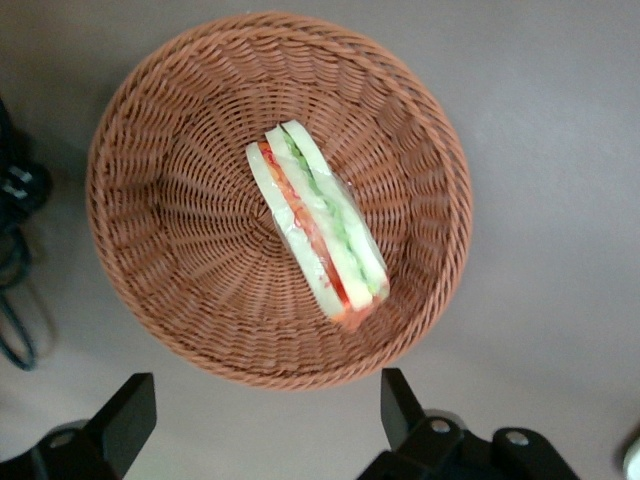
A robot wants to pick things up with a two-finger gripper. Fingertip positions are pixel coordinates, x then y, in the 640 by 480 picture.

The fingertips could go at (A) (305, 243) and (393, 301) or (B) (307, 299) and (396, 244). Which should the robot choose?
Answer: B

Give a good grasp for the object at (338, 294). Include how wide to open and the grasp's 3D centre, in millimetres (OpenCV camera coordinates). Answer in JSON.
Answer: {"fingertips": [[279, 262], [387, 234]], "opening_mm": 74, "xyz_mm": [6, 2, 255]}

